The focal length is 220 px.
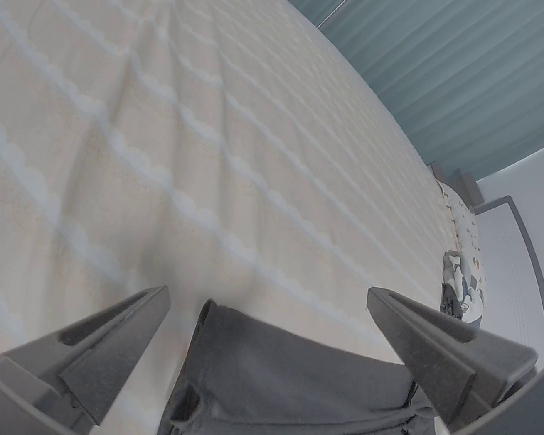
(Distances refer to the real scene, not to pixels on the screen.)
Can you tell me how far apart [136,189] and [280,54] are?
433 mm

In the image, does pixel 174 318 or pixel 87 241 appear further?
pixel 174 318

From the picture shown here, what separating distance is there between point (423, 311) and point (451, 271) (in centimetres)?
82.0

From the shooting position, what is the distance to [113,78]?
0.483 feet

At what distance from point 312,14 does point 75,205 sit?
4.736ft

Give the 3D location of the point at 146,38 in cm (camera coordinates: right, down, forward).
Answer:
(-15.3, -21.1, 18.0)

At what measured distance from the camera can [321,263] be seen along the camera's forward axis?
0.259 metres

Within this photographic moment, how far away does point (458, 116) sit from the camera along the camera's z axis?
1.085 meters

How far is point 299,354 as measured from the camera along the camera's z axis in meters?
0.189

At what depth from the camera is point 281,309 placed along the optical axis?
20.4 centimetres

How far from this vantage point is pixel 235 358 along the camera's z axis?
15.2 cm

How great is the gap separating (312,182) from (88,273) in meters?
0.272

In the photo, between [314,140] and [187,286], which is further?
[314,140]

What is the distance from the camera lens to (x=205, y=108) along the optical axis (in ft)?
0.696

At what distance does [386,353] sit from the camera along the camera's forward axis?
29.6cm

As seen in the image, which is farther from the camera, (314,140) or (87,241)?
(314,140)

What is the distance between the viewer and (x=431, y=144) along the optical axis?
1322 mm

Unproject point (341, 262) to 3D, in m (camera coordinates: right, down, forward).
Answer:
(0.094, 0.063, 0.285)

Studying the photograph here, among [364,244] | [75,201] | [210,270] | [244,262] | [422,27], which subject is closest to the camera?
[75,201]

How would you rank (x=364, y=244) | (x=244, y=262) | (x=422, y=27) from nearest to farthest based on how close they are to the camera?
(x=244, y=262)
(x=364, y=244)
(x=422, y=27)

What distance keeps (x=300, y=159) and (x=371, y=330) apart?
0.271 meters

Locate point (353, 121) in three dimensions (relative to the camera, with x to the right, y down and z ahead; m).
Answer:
(0.214, -0.245, 0.508)

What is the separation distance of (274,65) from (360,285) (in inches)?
16.21
